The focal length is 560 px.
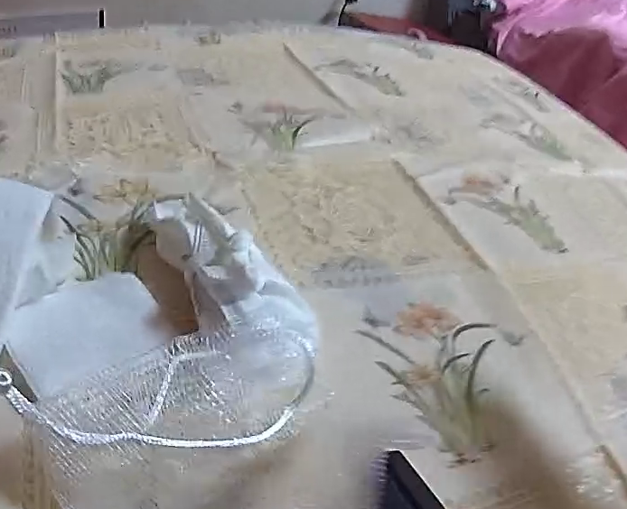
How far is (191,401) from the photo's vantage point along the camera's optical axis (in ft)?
0.547

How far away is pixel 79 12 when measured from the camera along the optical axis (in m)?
1.527

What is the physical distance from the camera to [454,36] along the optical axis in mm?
1659

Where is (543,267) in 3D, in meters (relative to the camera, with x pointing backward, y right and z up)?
(-0.282, 0.125, -0.005)

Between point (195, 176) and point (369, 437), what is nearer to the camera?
point (369, 437)

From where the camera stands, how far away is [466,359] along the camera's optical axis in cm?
21.6

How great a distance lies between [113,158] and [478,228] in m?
0.199

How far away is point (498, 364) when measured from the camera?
21.8 centimetres

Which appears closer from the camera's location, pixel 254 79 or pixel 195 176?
pixel 195 176

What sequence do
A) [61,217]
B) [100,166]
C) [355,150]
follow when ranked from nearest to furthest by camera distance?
[61,217]
[100,166]
[355,150]

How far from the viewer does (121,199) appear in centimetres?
25.3

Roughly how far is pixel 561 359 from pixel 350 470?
121mm

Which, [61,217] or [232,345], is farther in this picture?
[61,217]

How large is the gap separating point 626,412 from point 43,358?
23.7 cm

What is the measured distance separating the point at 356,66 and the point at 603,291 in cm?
29.0

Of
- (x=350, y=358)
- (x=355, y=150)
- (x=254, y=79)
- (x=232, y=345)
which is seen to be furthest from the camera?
(x=254, y=79)

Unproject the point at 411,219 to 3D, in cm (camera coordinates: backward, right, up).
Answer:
(-28.8, 5.2, 1.8)

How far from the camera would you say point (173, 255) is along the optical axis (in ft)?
0.693

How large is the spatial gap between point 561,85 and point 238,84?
1136 millimetres

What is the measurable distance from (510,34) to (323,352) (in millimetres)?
1535

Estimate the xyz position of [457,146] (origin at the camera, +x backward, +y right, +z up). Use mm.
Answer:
(-378, 103, 75)

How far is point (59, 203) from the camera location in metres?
0.240

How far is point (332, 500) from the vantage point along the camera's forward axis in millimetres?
153
